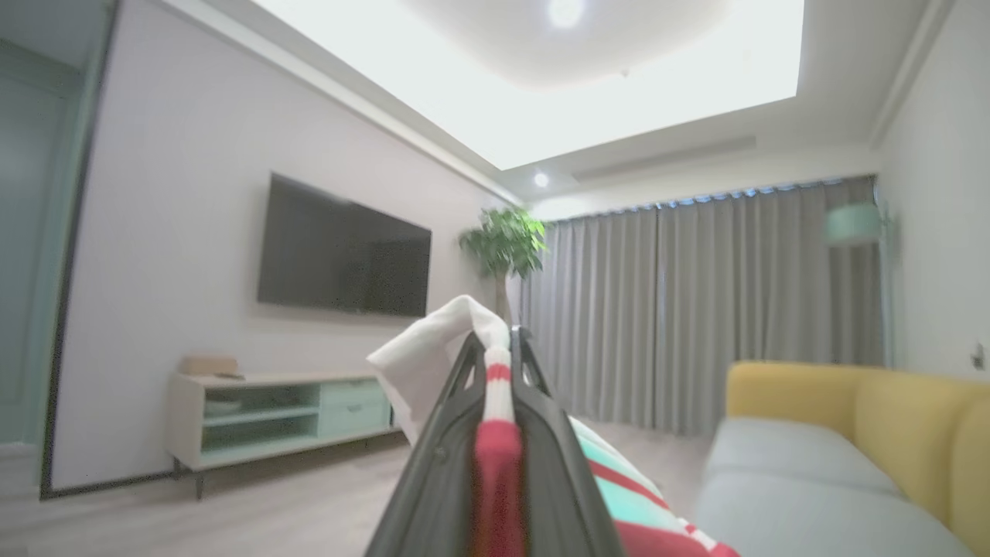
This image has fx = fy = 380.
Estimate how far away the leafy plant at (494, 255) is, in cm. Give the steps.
Actual size ≈ 69.8 cm
Endpoints: (460, 237), (529, 273)
Size in pixels = √((529 - 460)² + (273 - 237)²) = 78 px
Depth = focal length · actual size / size in pixels = 380 · 69.8 / 78 = 340.1 cm
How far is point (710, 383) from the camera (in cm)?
315.8
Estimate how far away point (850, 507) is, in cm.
89.5
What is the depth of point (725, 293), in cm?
317.2
